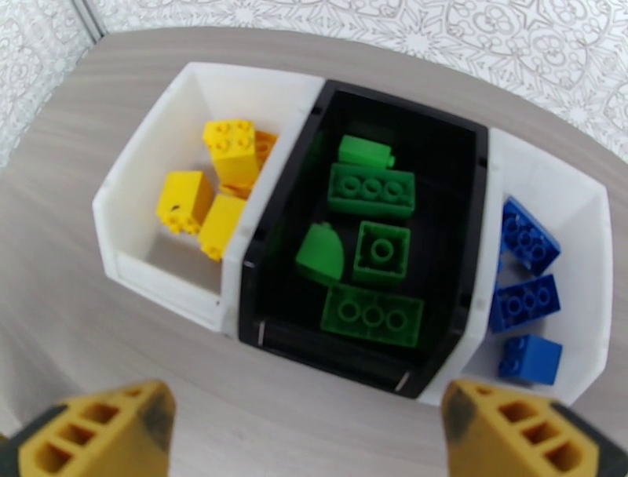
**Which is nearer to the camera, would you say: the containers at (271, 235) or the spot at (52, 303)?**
containers at (271, 235)

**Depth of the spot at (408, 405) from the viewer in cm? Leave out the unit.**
20.4

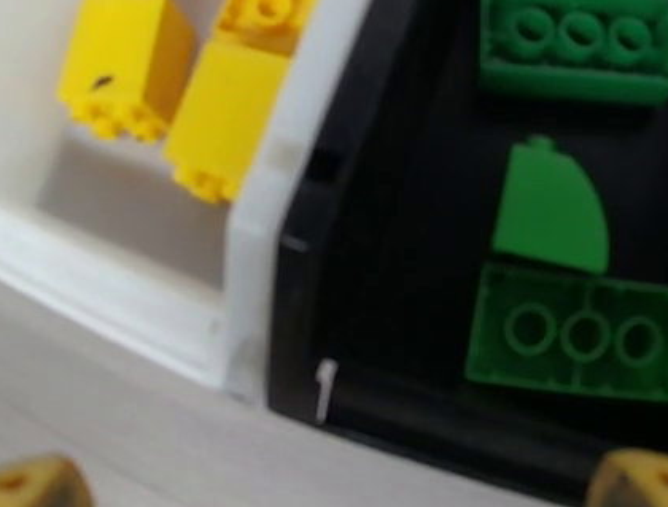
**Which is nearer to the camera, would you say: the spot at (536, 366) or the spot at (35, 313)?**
spot at (536, 366)

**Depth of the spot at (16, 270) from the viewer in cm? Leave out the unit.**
18.6

